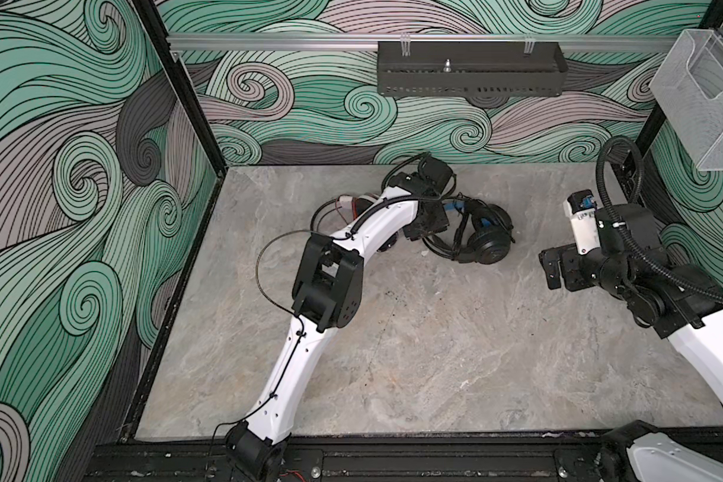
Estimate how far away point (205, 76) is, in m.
1.062
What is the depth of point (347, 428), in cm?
79.7
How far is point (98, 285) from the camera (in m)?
0.794
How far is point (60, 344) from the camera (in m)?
0.705
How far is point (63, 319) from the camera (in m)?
0.713
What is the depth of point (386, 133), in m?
1.202
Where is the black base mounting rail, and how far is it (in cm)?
(429, 476), 76.1 cm
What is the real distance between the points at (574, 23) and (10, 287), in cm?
114.0
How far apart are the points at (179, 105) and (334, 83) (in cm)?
39.2
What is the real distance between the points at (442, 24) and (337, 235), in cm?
58.2
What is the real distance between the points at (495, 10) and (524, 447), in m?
0.884
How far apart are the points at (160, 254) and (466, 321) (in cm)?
71.3
